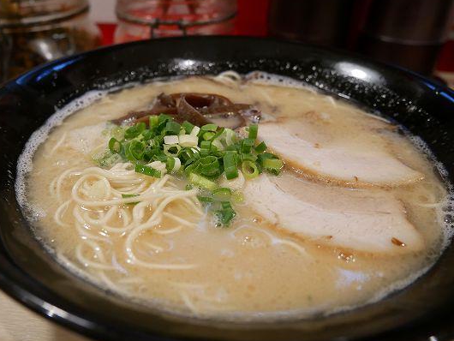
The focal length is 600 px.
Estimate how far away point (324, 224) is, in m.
0.245
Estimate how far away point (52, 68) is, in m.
0.303
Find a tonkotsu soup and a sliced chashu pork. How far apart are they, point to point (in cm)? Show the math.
Tonkotsu soup: at (235, 199), depth ≈ 25.9 cm
Sliced chashu pork: at (335, 214), depth ≈ 25.0 cm
Offset in the image plane ≈ 4.1 cm
Depth offset = 25.9 - 25.0 = 0.9 cm
Distance = √(offset in the image plane² + depth offset²) = √(4.1² + 0.9²) = 4.2 cm
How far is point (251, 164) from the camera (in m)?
0.272
